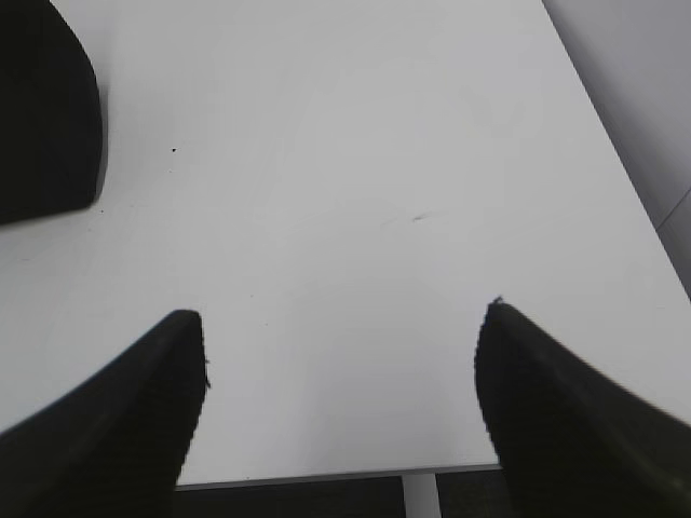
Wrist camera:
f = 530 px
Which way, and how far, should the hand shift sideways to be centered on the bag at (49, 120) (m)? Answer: 0.193 m left, roughly.
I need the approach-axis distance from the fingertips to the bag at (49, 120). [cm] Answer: Looks like 26.8 cm.
